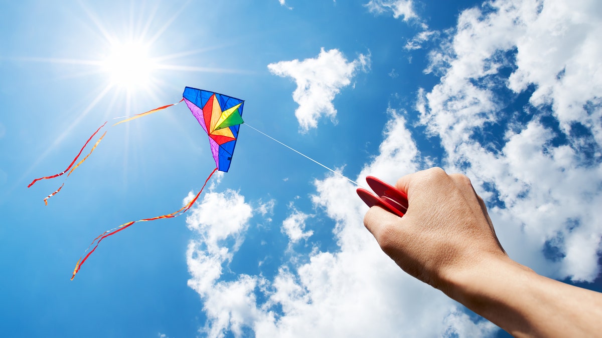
> How far does the kite at column 213, row 124 lie from the point of view of this shot?
383.7 cm
> please estimate depth for the spot at pixel column 420, row 227
116.6 cm
> Find the depth of the kite tail at column 92, row 150.
339.1 cm
